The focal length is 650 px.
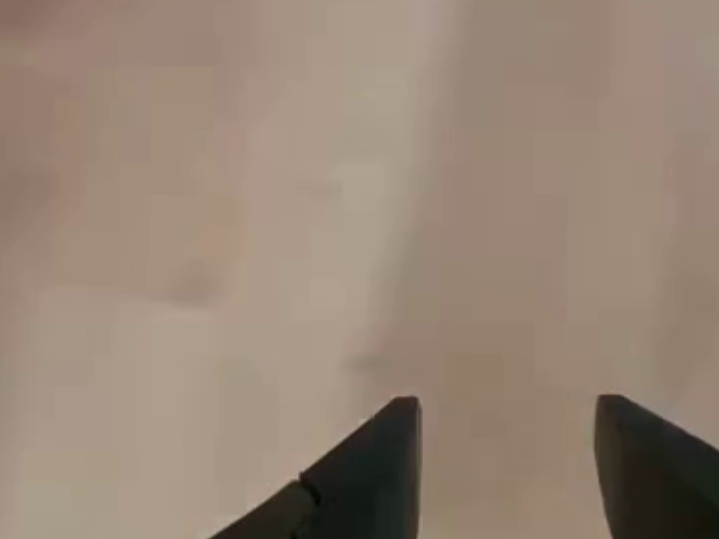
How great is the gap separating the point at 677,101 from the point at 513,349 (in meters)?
0.08

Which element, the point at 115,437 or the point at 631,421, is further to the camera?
the point at 115,437

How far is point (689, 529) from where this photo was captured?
0.07 m

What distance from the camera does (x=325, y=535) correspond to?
0.06m

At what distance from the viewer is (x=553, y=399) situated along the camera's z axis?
171 millimetres

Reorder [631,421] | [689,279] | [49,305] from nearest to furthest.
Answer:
[631,421] < [689,279] < [49,305]

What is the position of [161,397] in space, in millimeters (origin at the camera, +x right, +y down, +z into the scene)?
(-53, 35, 184)

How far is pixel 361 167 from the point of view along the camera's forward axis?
0.599 ft

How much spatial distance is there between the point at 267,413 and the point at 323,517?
0.383ft

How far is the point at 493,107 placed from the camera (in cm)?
17.9

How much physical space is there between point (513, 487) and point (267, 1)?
0.15 metres

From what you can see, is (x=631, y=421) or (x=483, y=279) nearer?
(x=631, y=421)

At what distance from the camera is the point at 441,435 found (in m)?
0.17

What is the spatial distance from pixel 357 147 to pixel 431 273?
0.133 ft

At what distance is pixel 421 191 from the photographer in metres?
0.18

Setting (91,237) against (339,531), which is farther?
(91,237)

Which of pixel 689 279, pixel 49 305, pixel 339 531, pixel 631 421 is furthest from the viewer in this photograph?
pixel 49 305

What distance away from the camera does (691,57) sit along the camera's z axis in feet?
0.57

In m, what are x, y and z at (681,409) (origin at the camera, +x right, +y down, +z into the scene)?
(0.088, 0.038, 0.166)

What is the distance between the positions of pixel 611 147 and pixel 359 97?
0.234 ft

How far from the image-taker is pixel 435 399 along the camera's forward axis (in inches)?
6.88

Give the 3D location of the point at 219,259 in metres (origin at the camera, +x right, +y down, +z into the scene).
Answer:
(-0.038, -0.002, 0.185)

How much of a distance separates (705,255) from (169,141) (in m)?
0.15
